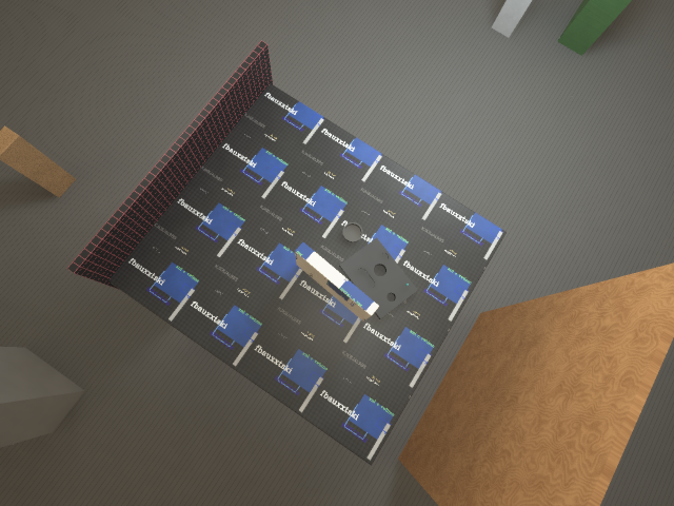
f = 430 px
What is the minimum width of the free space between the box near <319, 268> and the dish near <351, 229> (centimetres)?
11.0 cm.

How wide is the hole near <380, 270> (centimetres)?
3.4 cm.

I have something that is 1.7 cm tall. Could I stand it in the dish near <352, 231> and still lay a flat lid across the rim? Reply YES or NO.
NO.

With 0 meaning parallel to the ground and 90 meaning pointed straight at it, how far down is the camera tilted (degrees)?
76°.

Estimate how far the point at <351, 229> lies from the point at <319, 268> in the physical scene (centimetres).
22.6 cm.

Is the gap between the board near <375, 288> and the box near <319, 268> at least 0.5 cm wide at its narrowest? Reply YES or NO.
YES.

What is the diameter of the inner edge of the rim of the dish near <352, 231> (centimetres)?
4.8 cm.

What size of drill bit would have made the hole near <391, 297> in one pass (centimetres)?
2.4 cm.

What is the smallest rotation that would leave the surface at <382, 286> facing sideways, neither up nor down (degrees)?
90°.

